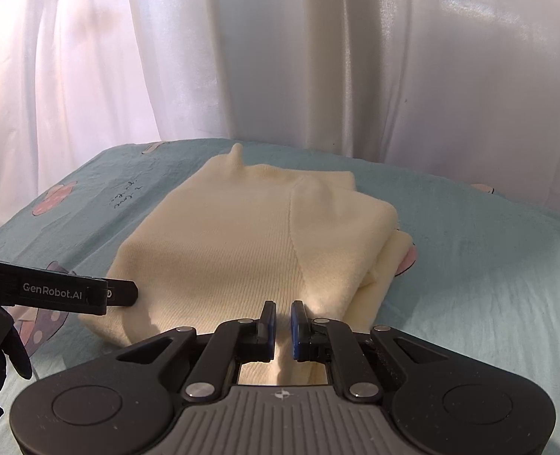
point 436,61 camera distance - 32.0 cm
point 436,61 distance from point 460,242 - 28.9 cm
point 460,242 depth (from camera) - 23.4 cm
dist point 183,261 to point 387,103 - 39.0 cm
camera proximity point 387,103 vs point 183,261 - point 183,261
point 174,364 depth - 6.6 cm
measured distance point 174,364 to point 52,204 - 57.9 cm
